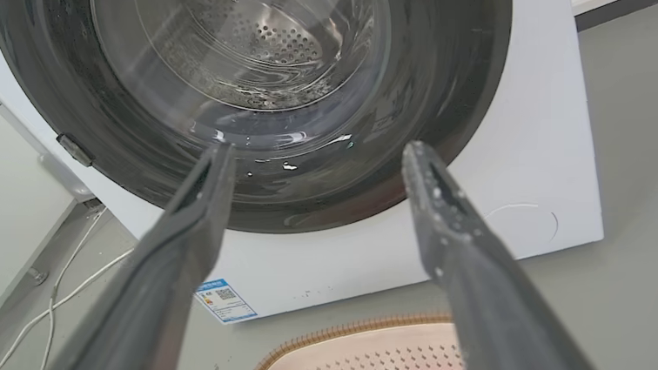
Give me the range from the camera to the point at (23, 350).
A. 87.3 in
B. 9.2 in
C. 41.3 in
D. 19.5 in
C. 41.3 in
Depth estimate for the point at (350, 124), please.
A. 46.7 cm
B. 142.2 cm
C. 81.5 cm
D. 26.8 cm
A. 46.7 cm
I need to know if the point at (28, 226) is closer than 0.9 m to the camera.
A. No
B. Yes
A. No
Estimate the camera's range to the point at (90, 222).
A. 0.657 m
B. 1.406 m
B. 1.406 m
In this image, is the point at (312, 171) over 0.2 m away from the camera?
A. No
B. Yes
B. Yes
